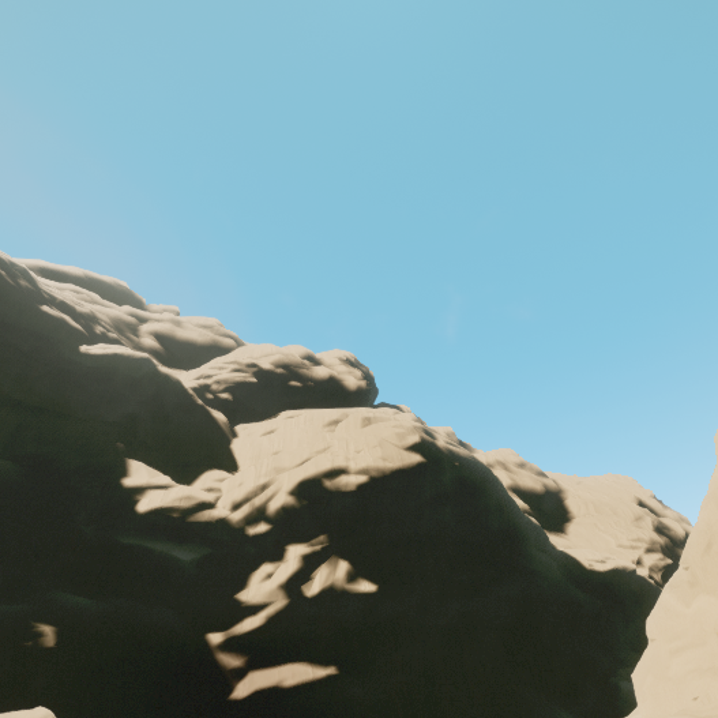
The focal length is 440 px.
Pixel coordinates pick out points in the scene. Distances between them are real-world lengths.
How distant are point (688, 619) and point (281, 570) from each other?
29.1m

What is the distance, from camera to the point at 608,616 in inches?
1916

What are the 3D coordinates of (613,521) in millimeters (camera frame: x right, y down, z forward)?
(42195, 26914, 69709)

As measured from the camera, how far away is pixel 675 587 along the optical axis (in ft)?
52.8

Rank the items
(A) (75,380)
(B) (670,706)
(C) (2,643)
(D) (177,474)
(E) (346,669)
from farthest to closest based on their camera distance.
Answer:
(A) (75,380), (D) (177,474), (E) (346,669), (C) (2,643), (B) (670,706)

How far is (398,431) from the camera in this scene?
4851 centimetres

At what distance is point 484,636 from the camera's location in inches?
1559

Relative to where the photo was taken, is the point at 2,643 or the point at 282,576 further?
the point at 282,576

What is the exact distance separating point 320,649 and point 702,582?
91.5ft

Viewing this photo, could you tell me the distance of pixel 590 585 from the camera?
173 feet

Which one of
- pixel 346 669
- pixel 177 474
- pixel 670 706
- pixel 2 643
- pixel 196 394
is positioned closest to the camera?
pixel 670 706

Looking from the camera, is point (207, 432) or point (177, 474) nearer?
point (177, 474)

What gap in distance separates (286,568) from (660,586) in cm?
5513

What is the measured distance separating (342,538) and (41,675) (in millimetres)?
20705

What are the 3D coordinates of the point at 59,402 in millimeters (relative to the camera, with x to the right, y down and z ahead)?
(-31626, 4701, 48434)

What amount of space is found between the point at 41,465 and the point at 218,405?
20.5 m

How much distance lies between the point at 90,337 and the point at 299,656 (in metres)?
50.0

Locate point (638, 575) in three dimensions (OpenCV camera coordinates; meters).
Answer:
(36.77, 28.56, 55.29)

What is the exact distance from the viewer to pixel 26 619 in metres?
26.4

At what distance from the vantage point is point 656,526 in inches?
2770

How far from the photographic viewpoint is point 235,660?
3064 centimetres

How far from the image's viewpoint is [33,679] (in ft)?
81.9

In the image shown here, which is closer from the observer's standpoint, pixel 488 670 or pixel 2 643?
pixel 2 643
